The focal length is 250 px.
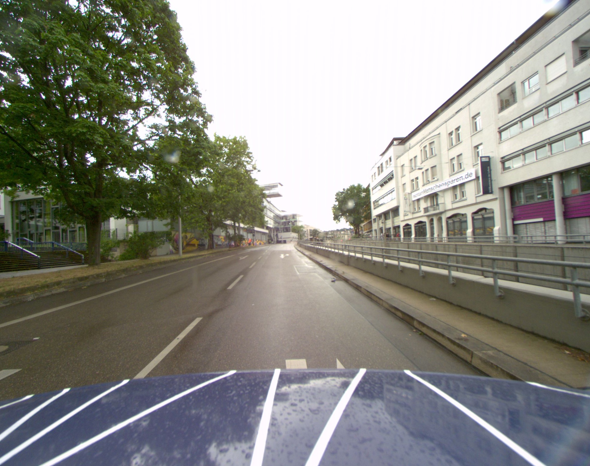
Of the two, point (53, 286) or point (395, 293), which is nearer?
point (395, 293)

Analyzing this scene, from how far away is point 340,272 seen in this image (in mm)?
10767

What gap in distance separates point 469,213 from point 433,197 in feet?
25.4

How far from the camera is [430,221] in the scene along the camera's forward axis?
128ft

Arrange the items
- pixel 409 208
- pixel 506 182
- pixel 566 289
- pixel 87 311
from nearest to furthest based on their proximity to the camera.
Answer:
pixel 87 311
pixel 566 289
pixel 506 182
pixel 409 208

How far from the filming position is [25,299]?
23.2 feet

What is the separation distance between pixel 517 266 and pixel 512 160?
1867 centimetres

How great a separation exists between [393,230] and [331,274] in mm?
45622

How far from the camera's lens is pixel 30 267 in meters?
17.5

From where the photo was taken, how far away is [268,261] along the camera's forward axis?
18.2 meters

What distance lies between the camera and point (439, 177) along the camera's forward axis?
35955 mm

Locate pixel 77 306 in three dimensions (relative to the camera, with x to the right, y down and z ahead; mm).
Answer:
(-6248, 2095, 6717)

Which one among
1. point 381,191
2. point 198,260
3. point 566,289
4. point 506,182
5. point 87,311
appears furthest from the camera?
point 381,191

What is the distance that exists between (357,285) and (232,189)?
20165mm

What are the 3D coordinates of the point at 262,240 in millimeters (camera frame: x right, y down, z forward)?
(-10207, 2474, 75824)

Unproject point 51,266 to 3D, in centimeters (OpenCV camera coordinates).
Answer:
(-1977, 275, 1899)

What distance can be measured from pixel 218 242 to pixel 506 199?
134ft

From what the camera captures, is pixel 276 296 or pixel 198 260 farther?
pixel 198 260

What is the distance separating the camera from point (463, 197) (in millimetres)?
32712

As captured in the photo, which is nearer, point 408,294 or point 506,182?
point 408,294

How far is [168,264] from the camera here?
17206 mm

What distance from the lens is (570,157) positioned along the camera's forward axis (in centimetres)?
2115

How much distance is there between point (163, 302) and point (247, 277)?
4392 mm
